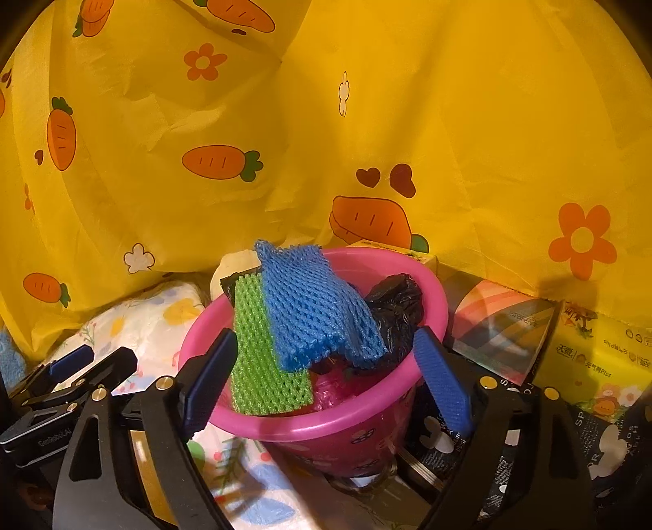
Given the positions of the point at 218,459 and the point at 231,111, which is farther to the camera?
the point at 231,111

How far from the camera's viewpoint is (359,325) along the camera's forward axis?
0.149 m

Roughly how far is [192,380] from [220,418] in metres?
0.078

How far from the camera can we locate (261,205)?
21.01 inches

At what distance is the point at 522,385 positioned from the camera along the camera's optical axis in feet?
0.627

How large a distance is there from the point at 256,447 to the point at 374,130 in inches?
14.90

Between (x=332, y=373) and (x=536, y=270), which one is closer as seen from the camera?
(x=332, y=373)

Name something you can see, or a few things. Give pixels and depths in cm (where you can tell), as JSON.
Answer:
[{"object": "crumpled black plastic bag", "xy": [397, 310], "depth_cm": 17.2}, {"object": "pink plastic basin", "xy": [326, 424], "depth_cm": 11.1}, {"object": "green foam net sleeve", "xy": [261, 359]}, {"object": "blue foam net sleeve", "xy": [318, 310]}]

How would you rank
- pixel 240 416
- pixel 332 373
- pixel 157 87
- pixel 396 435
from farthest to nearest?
pixel 157 87
pixel 396 435
pixel 332 373
pixel 240 416

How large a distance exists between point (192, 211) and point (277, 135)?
236mm

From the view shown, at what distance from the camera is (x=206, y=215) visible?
48.8 centimetres

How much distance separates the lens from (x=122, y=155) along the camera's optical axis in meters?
0.346

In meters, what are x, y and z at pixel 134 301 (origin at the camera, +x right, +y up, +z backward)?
(-0.401, -0.074, -0.420)

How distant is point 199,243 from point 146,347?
243mm

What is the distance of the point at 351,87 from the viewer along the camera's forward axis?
279mm

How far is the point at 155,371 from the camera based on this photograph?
273 millimetres

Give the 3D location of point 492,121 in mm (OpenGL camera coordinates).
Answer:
(169, 146, -178)

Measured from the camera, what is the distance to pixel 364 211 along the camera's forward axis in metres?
0.400
